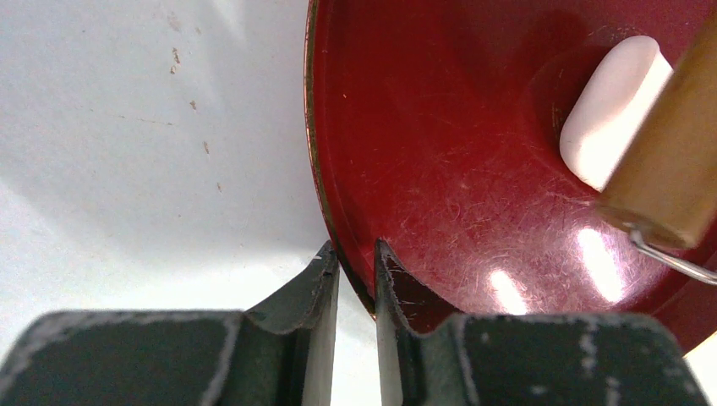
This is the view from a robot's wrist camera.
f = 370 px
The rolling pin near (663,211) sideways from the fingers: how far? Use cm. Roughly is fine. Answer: Right 10 cm.
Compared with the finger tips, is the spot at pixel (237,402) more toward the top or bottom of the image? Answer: Bottom.
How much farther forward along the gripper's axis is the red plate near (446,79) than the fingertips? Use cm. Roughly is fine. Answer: 5 cm.
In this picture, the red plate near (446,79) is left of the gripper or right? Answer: Right.
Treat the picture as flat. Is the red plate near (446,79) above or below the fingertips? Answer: Above.
